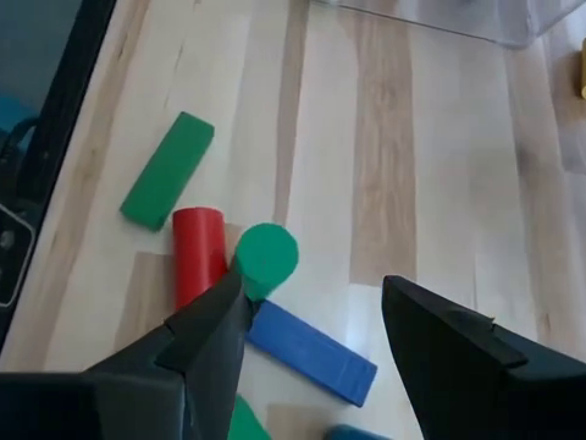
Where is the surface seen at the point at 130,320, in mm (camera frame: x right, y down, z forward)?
(-90, 55, 216)

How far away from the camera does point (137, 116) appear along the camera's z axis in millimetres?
257

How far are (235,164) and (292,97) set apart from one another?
2.75 inches

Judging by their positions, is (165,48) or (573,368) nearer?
(573,368)

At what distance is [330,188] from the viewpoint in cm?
27.1

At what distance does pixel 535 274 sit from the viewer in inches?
11.18

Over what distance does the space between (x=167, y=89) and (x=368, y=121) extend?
14.4 cm

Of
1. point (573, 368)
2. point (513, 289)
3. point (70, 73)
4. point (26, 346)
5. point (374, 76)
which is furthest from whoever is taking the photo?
point (374, 76)

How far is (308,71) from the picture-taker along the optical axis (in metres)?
0.299

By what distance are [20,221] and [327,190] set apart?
178mm

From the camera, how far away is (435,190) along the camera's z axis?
289 millimetres

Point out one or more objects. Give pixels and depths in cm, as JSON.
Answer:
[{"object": "blue bar", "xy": [309, 352], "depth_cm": 21.7}, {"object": "green cylinder", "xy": [266, 256], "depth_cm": 18.4}, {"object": "green bar", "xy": [166, 170], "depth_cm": 23.5}, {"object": "red cylinder", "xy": [198, 249], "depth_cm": 21.0}]

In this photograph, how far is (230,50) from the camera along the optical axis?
0.953 feet

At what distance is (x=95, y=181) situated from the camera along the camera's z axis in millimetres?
237

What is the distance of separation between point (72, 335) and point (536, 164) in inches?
13.58

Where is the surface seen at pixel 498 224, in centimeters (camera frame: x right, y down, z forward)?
(14.8, 0.3, 29.2)

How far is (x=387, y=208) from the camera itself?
276 mm
